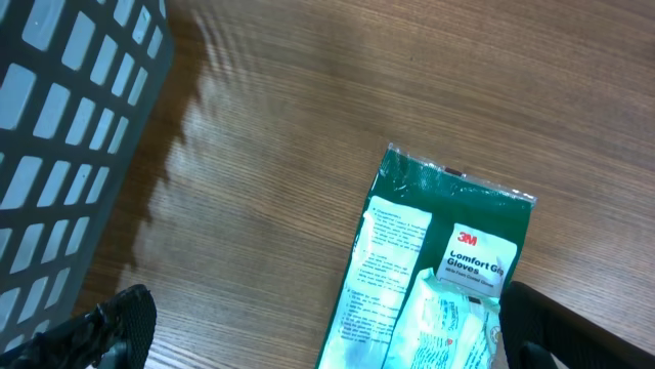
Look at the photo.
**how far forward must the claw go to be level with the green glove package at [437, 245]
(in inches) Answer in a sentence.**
Measured along the approach axis, the fingertips are short of the green glove package at [437, 245] by 6.0 in.

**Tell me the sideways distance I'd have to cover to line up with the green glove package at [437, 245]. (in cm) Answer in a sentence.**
Measured sideways from the fingers, the position of the green glove package at [437, 245] is 8.9 cm to the right.

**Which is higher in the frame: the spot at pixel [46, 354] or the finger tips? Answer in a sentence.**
In the frame, the finger tips appear higher than the spot at pixel [46, 354].

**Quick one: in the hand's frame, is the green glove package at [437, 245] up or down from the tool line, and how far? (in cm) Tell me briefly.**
You'd move 9.1 cm down.

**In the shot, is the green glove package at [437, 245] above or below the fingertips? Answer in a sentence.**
In the shot, the green glove package at [437, 245] is above the fingertips.

